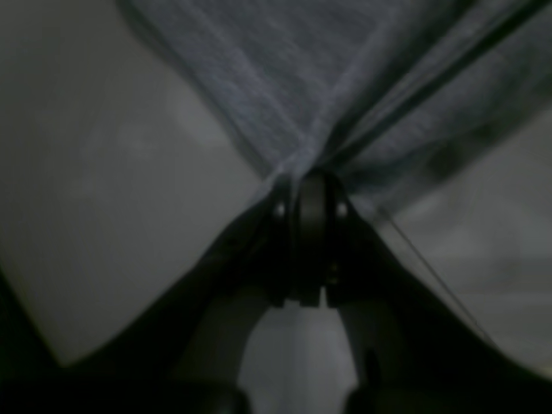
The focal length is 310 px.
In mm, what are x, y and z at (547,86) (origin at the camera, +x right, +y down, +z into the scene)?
(86, -38, 90)

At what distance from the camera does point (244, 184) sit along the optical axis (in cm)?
13.9

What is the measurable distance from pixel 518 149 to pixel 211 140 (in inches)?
4.65

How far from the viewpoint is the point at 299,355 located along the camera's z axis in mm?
144

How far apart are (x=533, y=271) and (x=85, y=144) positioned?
208 mm

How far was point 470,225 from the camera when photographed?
10.7cm

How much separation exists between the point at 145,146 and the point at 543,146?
0.531 feet

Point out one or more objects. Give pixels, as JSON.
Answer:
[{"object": "T-shirt", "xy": [333, 75]}]

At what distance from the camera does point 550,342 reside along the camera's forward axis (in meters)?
0.103

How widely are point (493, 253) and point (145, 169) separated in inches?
6.10

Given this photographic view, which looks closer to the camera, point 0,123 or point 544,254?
point 544,254

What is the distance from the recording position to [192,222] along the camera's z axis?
154 millimetres

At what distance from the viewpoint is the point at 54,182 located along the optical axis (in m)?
0.185

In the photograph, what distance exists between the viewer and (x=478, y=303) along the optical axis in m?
0.110

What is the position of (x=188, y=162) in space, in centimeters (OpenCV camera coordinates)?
(-3.9, -2.0, 14.8)

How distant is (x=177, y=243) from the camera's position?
159mm

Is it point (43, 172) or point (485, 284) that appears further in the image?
point (43, 172)

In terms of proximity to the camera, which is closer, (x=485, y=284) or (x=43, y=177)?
(x=485, y=284)
